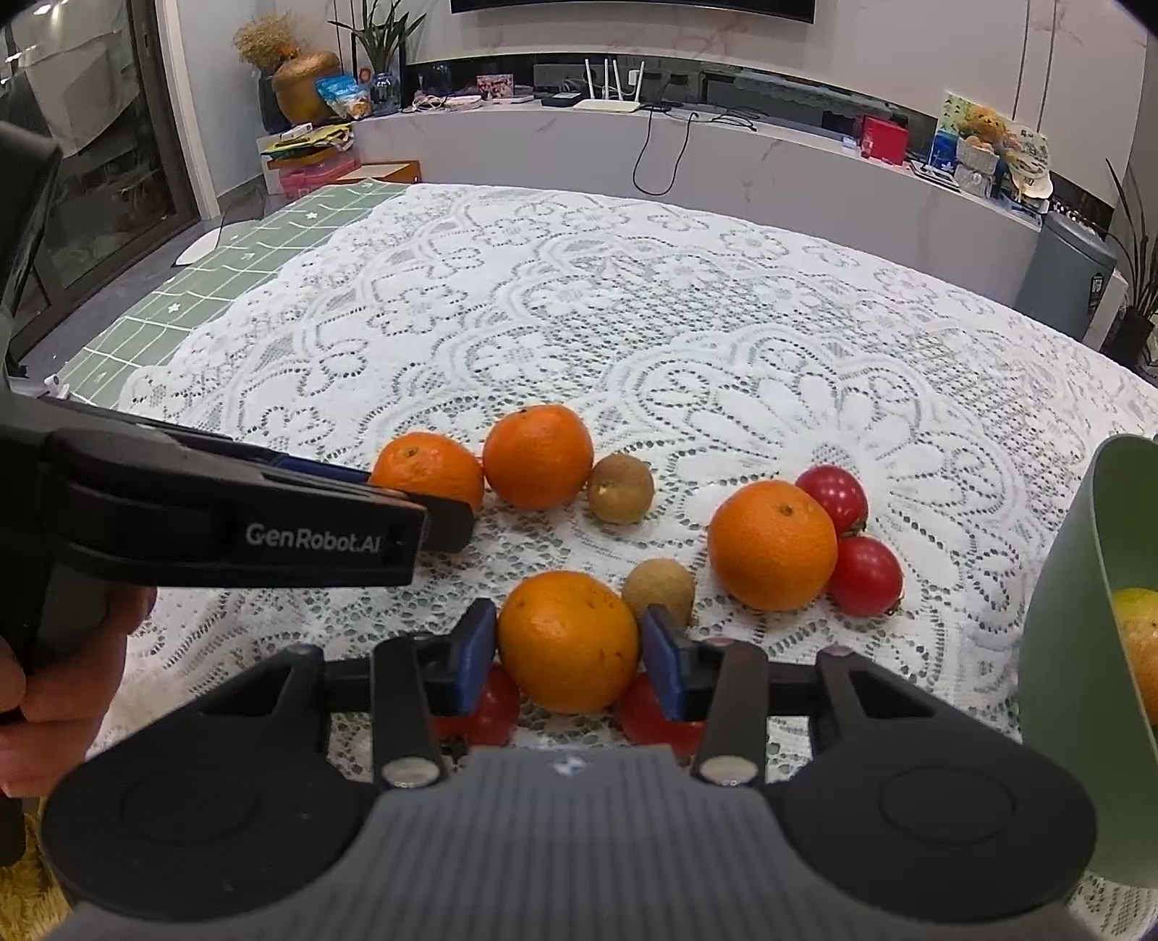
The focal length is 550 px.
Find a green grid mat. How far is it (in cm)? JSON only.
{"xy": [218, 290], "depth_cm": 39.9}
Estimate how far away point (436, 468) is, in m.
0.19
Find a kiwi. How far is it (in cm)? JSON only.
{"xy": [621, 489], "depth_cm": 20.6}
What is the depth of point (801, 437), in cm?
24.7
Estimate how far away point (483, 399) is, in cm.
27.3
